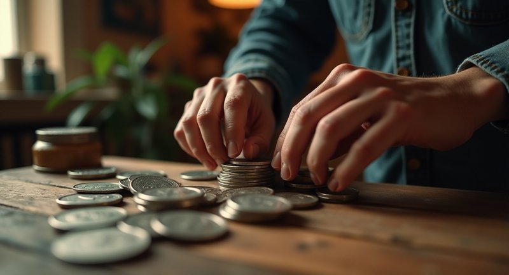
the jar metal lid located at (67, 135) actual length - 5.0 cm
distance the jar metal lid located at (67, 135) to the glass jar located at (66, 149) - 1.1 cm
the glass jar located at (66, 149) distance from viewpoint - 48.8 cm
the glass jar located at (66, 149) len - 5.7 cm
